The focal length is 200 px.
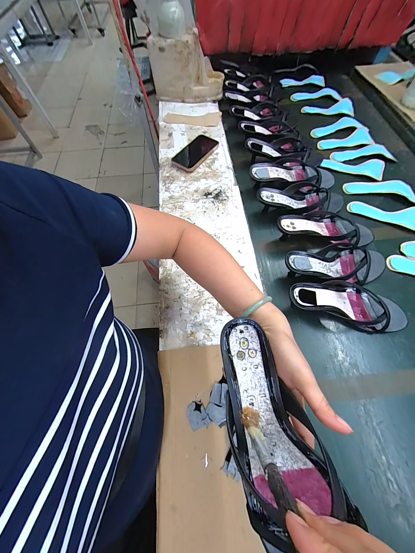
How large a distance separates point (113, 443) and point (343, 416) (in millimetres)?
392

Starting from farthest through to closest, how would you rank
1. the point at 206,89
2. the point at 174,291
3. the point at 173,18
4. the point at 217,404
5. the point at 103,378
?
the point at 206,89 > the point at 173,18 > the point at 174,291 > the point at 217,404 > the point at 103,378

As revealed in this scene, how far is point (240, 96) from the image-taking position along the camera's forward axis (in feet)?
2.553

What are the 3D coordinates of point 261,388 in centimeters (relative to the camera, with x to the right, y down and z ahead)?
(6.0, 12.5, 22.6)

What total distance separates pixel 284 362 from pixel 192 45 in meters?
0.956

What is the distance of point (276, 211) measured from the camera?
1.889 feet

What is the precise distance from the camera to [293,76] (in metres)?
1.031

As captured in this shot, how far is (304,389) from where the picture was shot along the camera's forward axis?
204mm

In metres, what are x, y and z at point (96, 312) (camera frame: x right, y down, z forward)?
(-0.105, 0.034, 0.191)

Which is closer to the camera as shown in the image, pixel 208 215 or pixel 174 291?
pixel 174 291

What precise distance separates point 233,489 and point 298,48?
1.517 meters

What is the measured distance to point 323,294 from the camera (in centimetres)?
42.2

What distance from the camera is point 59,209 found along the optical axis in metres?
0.173

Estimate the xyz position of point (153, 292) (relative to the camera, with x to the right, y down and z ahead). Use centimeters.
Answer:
(-33.6, 9.8, 125.2)

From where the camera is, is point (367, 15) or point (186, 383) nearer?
point (186, 383)

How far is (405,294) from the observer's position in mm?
470

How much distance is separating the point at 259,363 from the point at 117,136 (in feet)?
8.256

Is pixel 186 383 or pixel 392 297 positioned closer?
pixel 186 383

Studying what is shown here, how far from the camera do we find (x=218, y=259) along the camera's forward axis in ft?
0.987

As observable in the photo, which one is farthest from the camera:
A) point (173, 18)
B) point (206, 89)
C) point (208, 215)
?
point (206, 89)

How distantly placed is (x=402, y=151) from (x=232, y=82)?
0.689 metres

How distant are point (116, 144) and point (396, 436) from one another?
8.432ft

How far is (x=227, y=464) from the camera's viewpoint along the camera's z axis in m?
0.319
